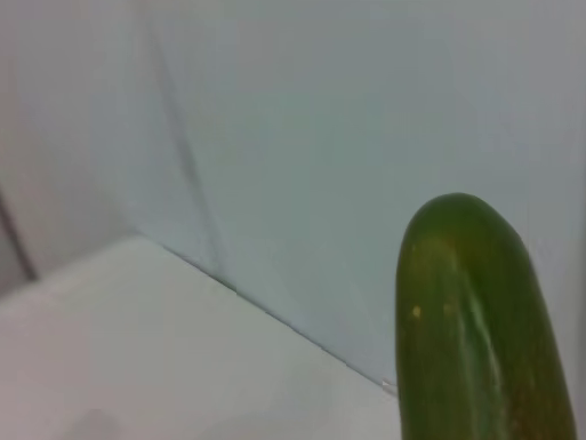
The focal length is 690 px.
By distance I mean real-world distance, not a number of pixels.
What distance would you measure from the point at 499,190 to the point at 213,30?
20.1 centimetres

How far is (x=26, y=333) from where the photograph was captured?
2.132 feet

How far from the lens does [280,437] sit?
506 mm

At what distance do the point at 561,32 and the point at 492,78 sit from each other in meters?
0.038

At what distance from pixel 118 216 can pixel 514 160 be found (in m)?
0.542

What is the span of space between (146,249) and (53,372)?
6.95 inches

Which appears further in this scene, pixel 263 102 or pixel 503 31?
pixel 263 102

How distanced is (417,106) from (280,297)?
282 millimetres

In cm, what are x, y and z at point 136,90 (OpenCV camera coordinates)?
(-12.2, -10.1, 54.8)

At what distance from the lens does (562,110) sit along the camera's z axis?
27.5 cm

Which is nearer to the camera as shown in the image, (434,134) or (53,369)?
(434,134)

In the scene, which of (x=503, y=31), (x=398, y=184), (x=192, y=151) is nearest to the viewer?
(x=503, y=31)

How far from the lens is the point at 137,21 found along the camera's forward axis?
48.3 centimetres

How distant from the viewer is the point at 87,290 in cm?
69.3

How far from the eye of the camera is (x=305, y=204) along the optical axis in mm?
459

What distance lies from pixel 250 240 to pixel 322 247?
97mm

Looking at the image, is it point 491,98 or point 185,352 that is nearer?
point 491,98

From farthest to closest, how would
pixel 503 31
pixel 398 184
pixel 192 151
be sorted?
pixel 192 151, pixel 398 184, pixel 503 31

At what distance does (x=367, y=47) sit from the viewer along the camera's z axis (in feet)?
1.093

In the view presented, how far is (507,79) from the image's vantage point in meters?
0.285

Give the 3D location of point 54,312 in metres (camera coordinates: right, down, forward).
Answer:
(-0.226, 0.088, 0.670)

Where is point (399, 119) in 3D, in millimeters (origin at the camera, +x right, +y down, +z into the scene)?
(53, -50, 345)

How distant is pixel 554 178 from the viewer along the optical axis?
0.973ft
